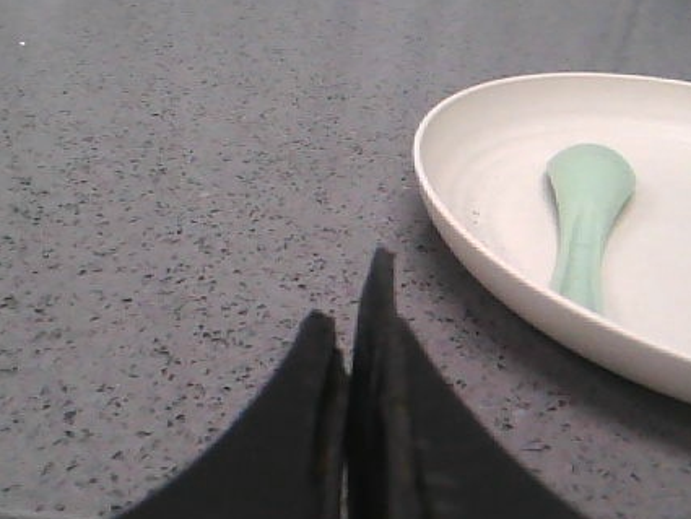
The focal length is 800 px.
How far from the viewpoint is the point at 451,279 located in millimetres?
273

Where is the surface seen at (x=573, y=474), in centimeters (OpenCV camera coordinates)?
(5.6, 5.3, 20.2)

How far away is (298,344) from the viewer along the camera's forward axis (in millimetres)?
114

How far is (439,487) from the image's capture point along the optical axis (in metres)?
0.075

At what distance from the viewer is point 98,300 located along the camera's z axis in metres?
0.246

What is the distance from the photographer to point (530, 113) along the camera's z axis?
358 millimetres

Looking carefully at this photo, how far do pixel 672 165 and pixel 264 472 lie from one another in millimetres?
323

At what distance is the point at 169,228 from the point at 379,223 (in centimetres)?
7.7

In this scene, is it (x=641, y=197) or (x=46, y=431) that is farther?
(x=641, y=197)

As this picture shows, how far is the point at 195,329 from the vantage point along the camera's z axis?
0.238 meters

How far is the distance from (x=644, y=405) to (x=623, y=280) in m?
0.063

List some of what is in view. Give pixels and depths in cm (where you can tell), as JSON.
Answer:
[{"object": "spoon", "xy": [589, 215], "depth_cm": 29.3}, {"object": "plate", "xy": [495, 244]}]

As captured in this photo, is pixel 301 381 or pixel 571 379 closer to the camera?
pixel 301 381

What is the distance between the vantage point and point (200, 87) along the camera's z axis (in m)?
0.402

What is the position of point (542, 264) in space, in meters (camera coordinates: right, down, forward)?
(0.070, 0.002, 0.282)

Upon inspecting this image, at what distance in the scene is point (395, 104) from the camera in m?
0.406

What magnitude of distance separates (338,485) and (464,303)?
168 millimetres

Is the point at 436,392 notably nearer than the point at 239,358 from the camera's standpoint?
Yes
